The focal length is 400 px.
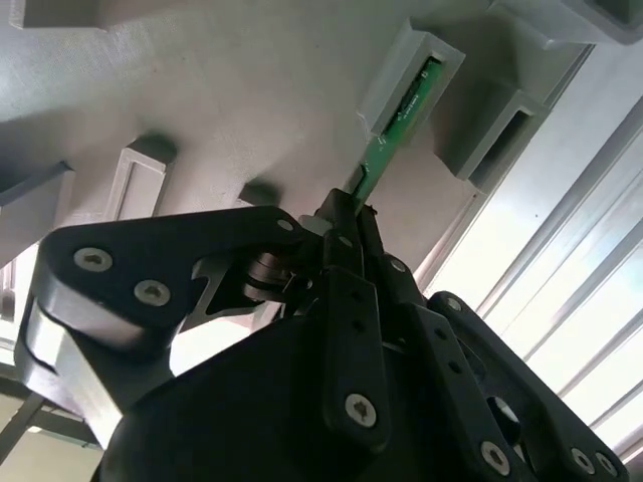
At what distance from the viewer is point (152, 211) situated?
168 millimetres

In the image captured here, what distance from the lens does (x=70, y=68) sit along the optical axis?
5.83 inches

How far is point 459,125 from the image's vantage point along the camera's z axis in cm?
15.6

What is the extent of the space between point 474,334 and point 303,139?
0.10 m

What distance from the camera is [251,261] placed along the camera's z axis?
0.358 feet

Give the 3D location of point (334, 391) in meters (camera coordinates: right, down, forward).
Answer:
(0.002, 0.026, 0.066)

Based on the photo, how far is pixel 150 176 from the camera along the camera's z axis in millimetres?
158

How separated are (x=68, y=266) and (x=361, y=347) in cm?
5.7

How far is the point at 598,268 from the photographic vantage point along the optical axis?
19.6 centimetres

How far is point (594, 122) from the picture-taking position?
16.1 cm

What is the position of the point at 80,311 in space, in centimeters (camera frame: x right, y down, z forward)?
(-4.2, 1.3, 6.9)

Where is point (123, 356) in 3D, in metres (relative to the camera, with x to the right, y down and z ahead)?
(-0.036, 0.022, 0.072)

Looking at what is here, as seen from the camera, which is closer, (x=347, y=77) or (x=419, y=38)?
(x=419, y=38)

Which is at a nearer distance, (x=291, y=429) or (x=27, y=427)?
(x=291, y=429)

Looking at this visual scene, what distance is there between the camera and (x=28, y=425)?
3.496 feet

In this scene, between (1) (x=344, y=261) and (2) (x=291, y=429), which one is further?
(1) (x=344, y=261)

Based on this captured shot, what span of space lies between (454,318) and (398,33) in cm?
10.0

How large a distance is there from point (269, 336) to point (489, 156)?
0.348ft

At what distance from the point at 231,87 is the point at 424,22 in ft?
0.24

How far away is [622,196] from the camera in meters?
0.18

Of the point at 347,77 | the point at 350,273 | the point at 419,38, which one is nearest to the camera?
the point at 350,273

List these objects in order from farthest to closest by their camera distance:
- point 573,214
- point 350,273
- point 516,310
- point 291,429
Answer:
point 516,310 → point 573,214 → point 350,273 → point 291,429
